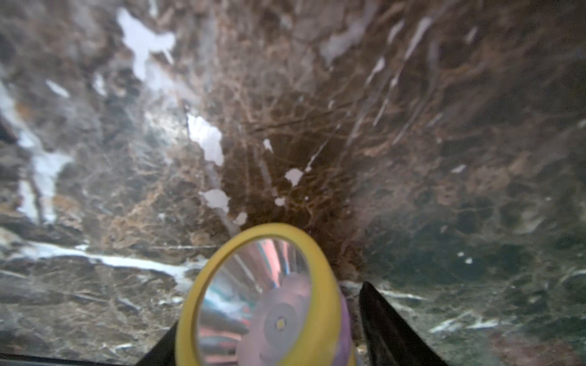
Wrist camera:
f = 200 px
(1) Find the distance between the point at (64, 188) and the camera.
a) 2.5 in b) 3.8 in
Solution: a) 2.5 in
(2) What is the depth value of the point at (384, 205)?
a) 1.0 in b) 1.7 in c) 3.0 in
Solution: c) 3.0 in
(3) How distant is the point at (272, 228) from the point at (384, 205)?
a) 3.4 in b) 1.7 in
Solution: b) 1.7 in
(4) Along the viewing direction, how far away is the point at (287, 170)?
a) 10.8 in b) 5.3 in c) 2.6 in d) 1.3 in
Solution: c) 2.6 in
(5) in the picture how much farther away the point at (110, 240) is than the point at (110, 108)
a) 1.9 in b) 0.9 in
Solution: b) 0.9 in
